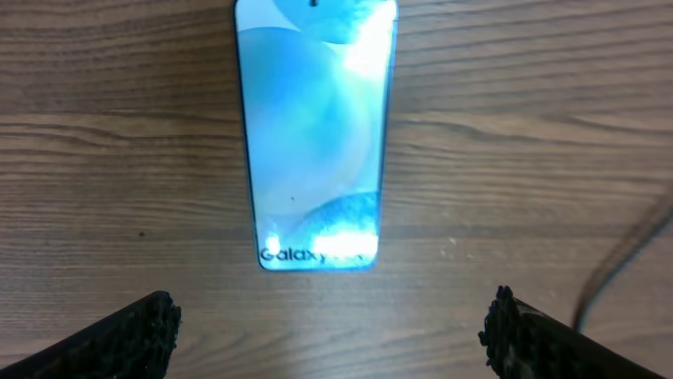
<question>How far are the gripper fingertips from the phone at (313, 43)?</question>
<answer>4.8 inches.</answer>
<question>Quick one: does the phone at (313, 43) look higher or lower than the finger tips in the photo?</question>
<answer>Higher.</answer>
